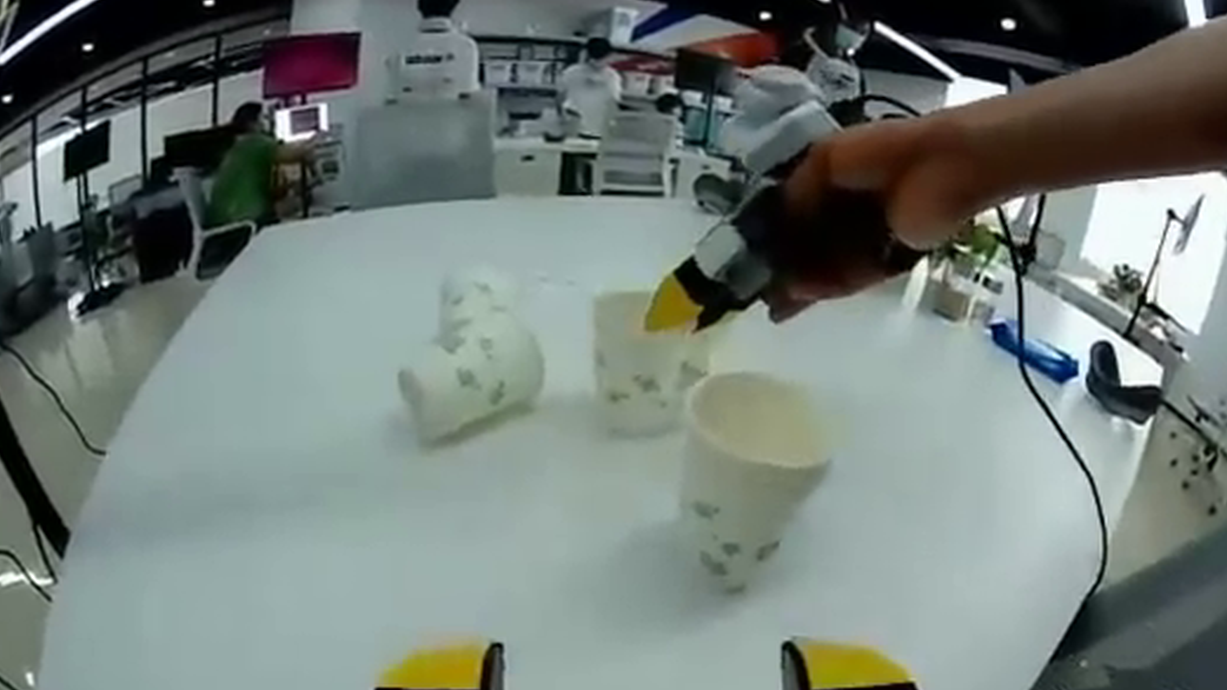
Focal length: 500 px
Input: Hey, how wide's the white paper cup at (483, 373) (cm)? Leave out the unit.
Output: 6.0
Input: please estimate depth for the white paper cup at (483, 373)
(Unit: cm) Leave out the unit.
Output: 31.2
